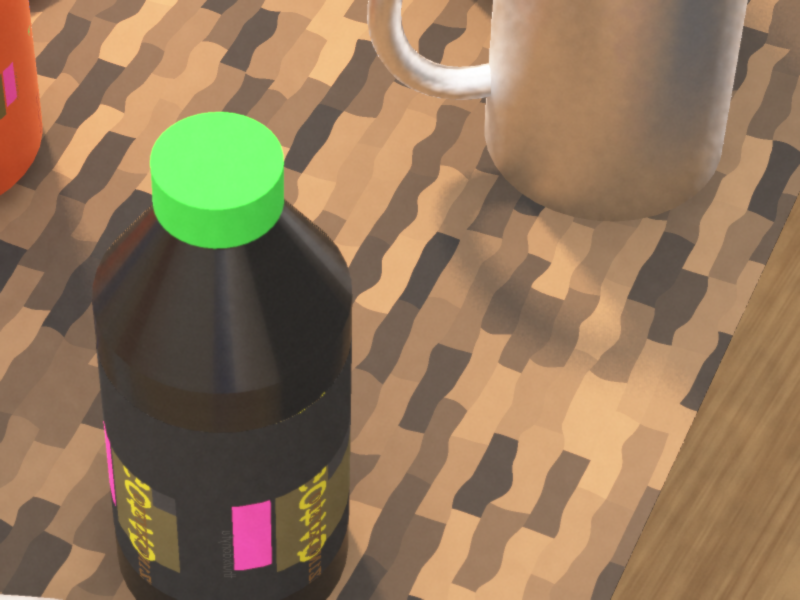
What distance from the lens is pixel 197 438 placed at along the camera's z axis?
624mm

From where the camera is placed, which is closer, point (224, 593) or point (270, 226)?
point (270, 226)

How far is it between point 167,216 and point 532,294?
0.647ft

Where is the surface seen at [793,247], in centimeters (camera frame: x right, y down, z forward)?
(25.9, -3.5, 174.4)

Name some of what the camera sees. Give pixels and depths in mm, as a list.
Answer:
- bottle (225,377): 609 mm

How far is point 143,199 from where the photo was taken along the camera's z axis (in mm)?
789

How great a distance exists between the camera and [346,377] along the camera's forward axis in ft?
2.107

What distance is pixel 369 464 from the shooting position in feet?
2.388

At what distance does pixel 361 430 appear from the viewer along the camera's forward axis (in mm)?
735

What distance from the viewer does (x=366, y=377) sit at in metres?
0.748

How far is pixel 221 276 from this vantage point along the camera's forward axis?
1.973 ft

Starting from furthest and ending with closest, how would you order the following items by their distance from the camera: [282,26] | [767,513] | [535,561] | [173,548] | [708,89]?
1. [767,513]
2. [282,26]
3. [708,89]
4. [535,561]
5. [173,548]

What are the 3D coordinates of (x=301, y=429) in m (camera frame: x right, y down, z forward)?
(-0.023, 0.031, 0.632)

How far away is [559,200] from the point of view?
0.786 meters

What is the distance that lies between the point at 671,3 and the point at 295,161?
0.137 metres

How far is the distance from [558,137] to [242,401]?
18.8cm

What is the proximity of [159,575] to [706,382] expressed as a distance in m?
0.172

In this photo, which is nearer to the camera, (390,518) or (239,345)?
(239,345)
